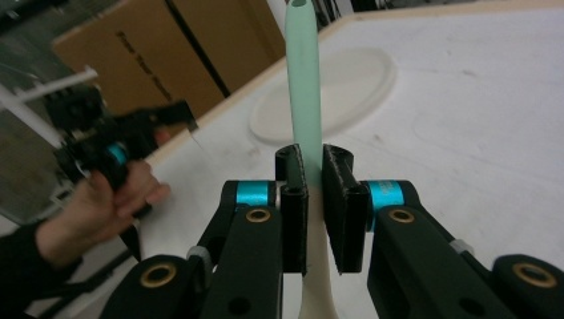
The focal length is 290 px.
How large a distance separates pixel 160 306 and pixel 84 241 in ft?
1.22

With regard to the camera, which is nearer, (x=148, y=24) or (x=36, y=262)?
(x=36, y=262)

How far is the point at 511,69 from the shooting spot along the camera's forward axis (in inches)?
10.57

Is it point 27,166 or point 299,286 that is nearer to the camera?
point 299,286

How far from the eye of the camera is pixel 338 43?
51.8 cm

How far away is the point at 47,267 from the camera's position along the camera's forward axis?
0.34 meters

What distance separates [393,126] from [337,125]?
0.06m

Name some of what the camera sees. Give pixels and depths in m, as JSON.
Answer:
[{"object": "spatula", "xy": [302, 80], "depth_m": 0.104}]

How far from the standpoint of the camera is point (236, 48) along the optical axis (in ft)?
6.20

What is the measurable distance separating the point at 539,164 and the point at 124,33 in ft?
6.18

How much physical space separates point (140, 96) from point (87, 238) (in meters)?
1.62

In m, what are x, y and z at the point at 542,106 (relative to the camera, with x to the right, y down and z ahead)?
(0.202, -0.040, 0.223)

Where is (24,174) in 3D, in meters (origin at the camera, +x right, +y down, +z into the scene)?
(-1.985, 0.123, 2.209)

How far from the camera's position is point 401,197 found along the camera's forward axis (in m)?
0.07

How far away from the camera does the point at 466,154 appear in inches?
8.76

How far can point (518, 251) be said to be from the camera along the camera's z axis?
16.1cm

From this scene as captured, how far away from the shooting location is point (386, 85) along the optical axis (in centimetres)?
32.6
